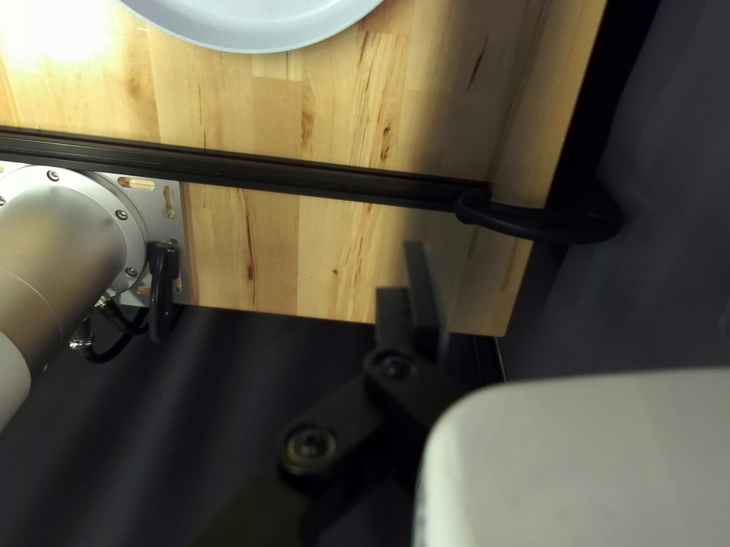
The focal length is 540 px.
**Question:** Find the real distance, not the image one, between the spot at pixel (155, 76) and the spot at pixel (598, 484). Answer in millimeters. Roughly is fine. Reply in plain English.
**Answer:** The distance is about 394 mm.

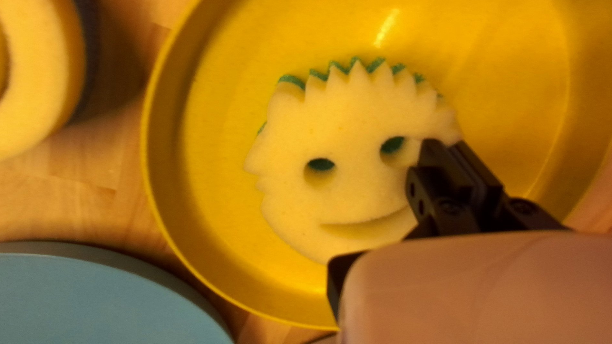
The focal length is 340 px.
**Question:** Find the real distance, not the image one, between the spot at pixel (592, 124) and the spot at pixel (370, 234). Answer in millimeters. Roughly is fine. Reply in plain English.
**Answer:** The distance is about 145 mm.

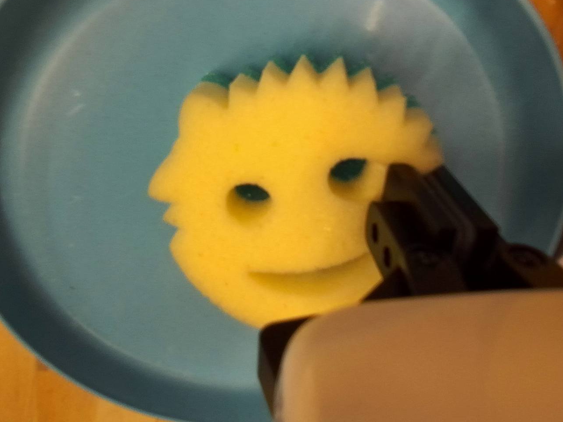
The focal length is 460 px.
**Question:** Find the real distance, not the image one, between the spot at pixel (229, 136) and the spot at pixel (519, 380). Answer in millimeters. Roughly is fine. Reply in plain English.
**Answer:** The distance is about 102 mm.

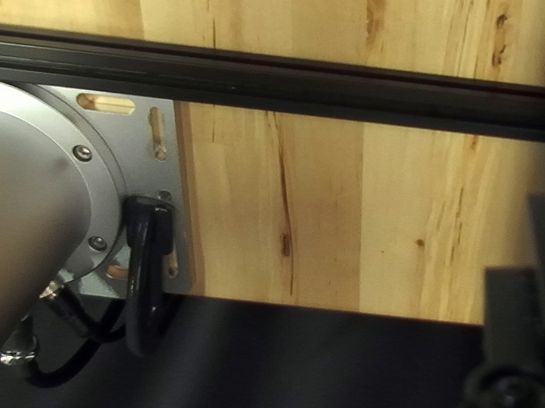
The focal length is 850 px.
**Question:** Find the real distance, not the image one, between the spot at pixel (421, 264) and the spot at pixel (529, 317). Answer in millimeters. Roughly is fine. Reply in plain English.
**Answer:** The distance is about 355 mm.

